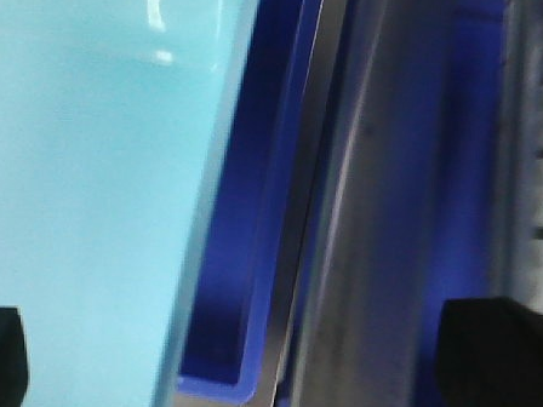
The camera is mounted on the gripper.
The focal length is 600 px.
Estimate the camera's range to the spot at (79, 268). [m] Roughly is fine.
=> 0.22 metres.
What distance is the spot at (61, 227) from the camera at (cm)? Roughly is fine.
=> 22 centimetres.
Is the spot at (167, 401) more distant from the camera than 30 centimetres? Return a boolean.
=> False
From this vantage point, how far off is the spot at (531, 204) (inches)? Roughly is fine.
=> 10 inches.
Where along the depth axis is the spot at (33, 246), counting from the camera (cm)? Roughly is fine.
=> 22 centimetres.
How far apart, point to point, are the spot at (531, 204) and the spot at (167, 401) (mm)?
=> 183 millimetres.
